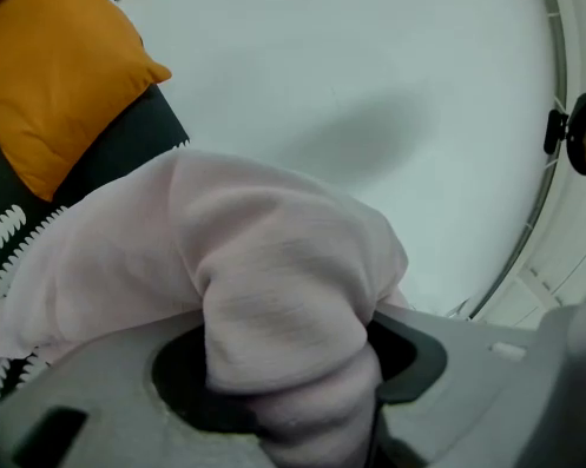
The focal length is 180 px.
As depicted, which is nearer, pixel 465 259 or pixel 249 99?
pixel 249 99

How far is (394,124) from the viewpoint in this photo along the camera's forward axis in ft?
1.353

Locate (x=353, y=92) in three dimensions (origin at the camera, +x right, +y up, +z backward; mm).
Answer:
(149, 354, -353)

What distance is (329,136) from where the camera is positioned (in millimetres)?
418

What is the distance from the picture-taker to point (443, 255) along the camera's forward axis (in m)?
0.873

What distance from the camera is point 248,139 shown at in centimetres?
39.7

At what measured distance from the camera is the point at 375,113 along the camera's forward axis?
1.281ft

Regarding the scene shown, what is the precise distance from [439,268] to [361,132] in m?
1.058

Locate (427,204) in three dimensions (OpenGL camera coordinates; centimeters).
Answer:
(55.1, 11.1, -61.4)

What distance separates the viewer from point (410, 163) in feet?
1.622

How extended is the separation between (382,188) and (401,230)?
0.250 meters

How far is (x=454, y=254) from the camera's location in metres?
0.896

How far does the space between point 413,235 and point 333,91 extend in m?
0.676

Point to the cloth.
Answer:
(268,270)

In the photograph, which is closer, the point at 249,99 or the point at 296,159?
the point at 249,99

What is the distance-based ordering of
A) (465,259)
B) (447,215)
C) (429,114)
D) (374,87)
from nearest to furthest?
(374,87), (429,114), (447,215), (465,259)

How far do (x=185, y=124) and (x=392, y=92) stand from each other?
1.786ft

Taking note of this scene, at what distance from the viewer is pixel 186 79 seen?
0.931ft
